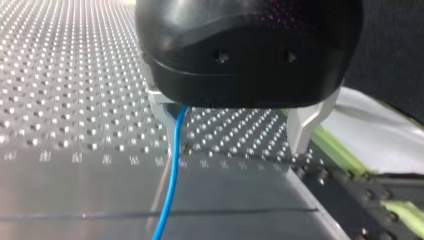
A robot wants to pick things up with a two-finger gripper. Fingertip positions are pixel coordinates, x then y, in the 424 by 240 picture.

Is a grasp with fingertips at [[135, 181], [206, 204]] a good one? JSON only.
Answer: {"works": true}

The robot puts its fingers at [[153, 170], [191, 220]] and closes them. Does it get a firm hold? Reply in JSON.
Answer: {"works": false, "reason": "slips"}

